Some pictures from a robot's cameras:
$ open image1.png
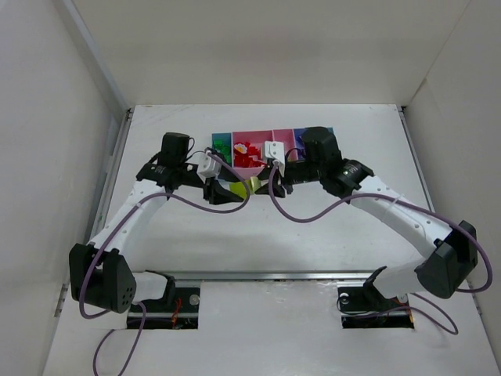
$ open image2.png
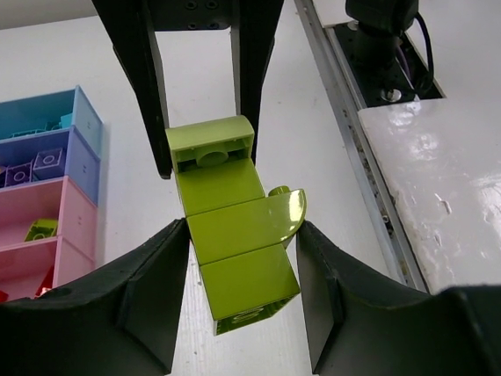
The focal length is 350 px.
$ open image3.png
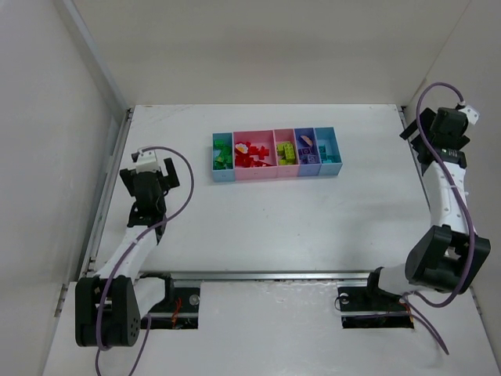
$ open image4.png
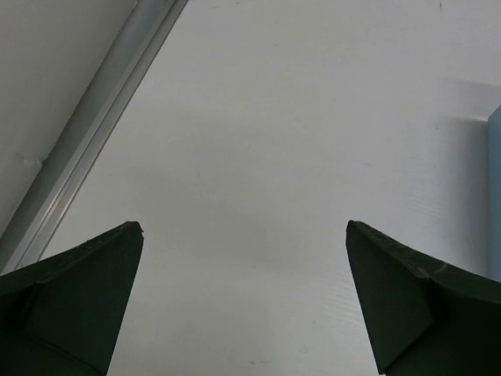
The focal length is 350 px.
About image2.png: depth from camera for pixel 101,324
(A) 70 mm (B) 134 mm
(A) 70 mm
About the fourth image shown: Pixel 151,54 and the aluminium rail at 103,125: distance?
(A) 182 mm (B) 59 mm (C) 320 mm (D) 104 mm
(D) 104 mm
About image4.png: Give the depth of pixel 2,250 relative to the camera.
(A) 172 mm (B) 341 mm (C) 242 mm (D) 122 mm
(B) 341 mm
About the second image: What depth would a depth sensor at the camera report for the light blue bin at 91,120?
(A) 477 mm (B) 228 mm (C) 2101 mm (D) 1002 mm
(A) 477 mm
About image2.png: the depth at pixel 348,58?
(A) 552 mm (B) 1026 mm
(A) 552 mm
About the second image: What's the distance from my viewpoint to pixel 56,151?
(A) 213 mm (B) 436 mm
(B) 436 mm
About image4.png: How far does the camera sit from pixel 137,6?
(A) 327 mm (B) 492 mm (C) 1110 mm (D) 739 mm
(B) 492 mm
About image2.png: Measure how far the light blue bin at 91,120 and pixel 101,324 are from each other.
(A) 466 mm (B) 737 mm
(A) 466 mm
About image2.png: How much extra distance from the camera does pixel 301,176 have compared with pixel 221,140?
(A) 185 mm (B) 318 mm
(B) 318 mm
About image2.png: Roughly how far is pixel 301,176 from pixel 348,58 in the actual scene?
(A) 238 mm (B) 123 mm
(A) 238 mm
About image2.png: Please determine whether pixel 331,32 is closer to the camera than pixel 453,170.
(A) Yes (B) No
(B) No
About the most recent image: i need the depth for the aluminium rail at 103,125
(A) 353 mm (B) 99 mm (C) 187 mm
(A) 353 mm
